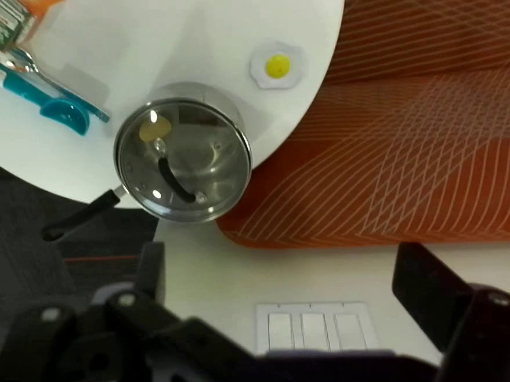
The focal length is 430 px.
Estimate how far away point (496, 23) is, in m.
0.683
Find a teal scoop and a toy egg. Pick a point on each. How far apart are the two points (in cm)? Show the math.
Teal scoop: at (67, 114), depth ≈ 54.3 cm
Toy egg: at (278, 66), depth ≈ 48.7 cm
Gap across the image ≈ 26.1 cm
Depth gap = 54.3 - 48.7 = 5.6 cm
Distance = √(gap across the image² + depth gap²) = √(26.1² + 5.6²) = 26.7 cm
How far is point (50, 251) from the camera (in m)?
1.909
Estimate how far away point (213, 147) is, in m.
0.491
